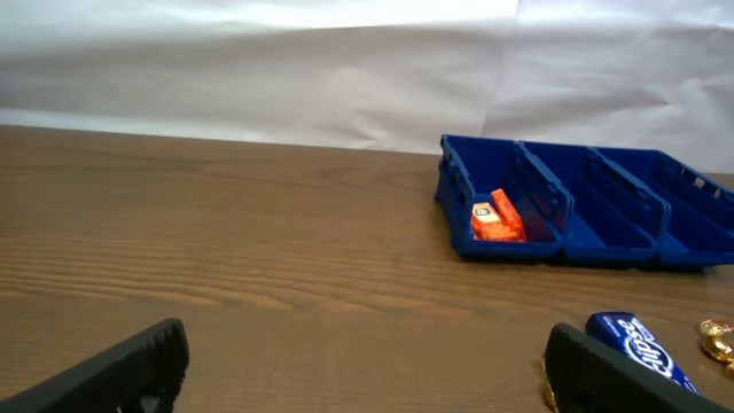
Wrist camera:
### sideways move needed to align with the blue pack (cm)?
19.6 cm right

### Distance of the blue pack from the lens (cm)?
29.7 cm

